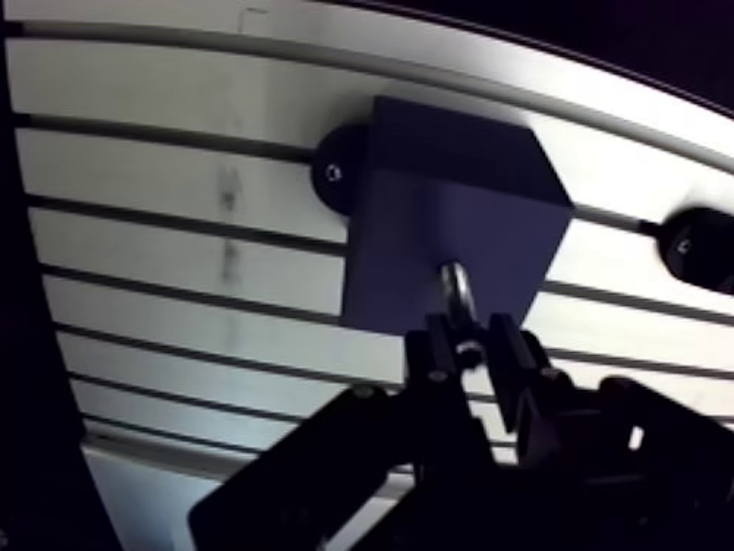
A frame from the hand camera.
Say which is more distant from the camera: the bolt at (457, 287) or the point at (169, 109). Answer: point at (169, 109)
